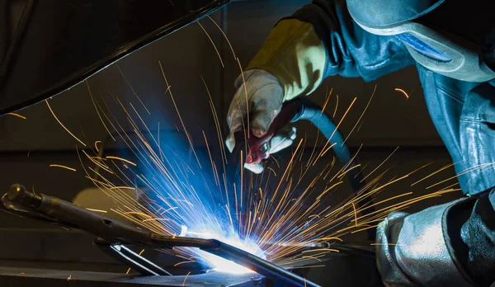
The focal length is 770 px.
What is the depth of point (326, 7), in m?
1.52
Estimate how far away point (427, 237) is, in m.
1.16
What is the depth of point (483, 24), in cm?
116.2
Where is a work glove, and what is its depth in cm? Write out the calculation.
Pixel: (275, 83)
Opposite edges: (244, 166), (307, 24)
Size in pixels = √((307 − 244)² + (166 − 24)²) = 155 px
Actual size ≈ 29.0 cm
Depth = focal length × actual size ÷ size in pixels = 770 × 29.0 ÷ 155 = 144.1 cm
